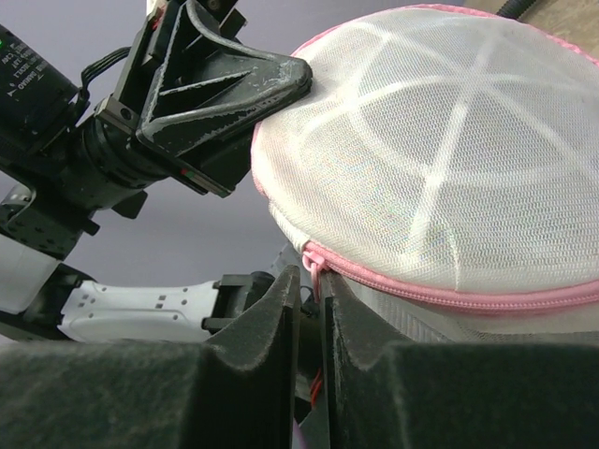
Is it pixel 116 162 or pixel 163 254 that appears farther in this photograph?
pixel 163 254

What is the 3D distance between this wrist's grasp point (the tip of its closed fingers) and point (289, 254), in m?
0.586

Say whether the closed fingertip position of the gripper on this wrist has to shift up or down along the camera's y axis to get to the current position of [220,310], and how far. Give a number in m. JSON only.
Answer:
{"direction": "down", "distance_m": 0.072}

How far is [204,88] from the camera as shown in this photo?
196mm

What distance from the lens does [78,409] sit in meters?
0.032

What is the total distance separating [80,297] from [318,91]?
0.417 metres

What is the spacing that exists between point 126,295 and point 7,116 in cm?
26.8

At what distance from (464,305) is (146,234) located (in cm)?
64.9

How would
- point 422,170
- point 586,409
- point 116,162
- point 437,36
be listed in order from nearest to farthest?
point 586,409, point 422,170, point 437,36, point 116,162

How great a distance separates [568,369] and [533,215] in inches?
4.35

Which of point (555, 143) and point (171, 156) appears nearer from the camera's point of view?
point (555, 143)

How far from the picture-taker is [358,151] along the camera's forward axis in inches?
5.90

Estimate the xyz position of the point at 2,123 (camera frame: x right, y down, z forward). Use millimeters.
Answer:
(-166, -57, 231)

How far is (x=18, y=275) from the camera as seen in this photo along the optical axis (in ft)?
1.278

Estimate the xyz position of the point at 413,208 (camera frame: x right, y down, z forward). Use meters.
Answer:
(0.038, -0.005, 0.135)

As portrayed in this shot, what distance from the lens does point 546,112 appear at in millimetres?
145

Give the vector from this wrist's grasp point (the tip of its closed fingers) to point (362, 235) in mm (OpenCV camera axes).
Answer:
(17, -14, -14)

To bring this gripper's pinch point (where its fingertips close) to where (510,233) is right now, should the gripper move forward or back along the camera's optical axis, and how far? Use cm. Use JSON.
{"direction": "back", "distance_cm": 2.3}

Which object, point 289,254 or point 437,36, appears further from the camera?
point 289,254

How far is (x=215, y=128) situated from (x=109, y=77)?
508mm

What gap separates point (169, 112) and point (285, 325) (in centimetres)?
14.9

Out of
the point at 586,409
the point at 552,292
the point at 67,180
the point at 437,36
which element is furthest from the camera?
the point at 67,180

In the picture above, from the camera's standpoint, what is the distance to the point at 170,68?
0.686 feet

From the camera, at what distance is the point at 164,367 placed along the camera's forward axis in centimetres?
3.4

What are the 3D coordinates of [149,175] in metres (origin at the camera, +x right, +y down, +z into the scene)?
(-0.095, -0.031, 0.260)

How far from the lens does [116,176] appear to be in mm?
265

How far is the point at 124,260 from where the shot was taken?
27.73 inches
